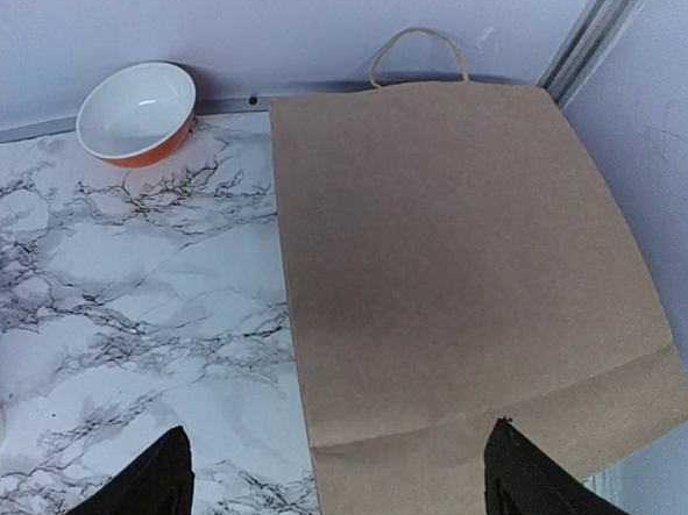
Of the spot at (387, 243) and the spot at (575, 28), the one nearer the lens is the spot at (387, 243).
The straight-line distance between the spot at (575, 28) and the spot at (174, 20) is 401 millimetres.
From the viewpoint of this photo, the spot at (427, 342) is 200 millimetres away.
